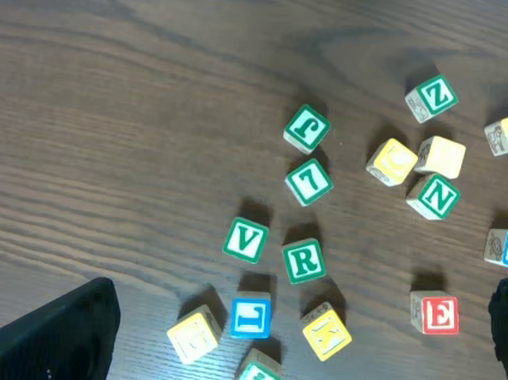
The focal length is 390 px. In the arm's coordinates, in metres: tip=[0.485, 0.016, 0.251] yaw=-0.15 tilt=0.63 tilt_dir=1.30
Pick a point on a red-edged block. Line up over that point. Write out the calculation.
Red-edged block: at (432, 303)
Going straight down, the gripper lands at: (271, 249)
Error right in the image ≈ 0.133 m
Error up in the image ≈ -0.042 m
Image right, in the arm's axes = (cos(yaw), sin(yaw)) = (cos(-0.15), sin(-0.15)) = (0.989, -0.149)
Image up, in the arm's axes = (-sin(yaw), cos(yaw)) = (0.149, 0.989)
Move = error right × image right + error up × image up = 0.133 × (0.989, -0.149) + (-0.042) × (0.149, 0.989) = (0.125, -0.061) m
New position = tip + move = (0.485, 0.016) + (0.125, -0.061) = (0.610, -0.045) m
Length of the move = √(0.125² + (-0.061)²) = 0.139 m
Lined up before the move (within 0.02 m)? 0.139 ≥ 0.02, so no
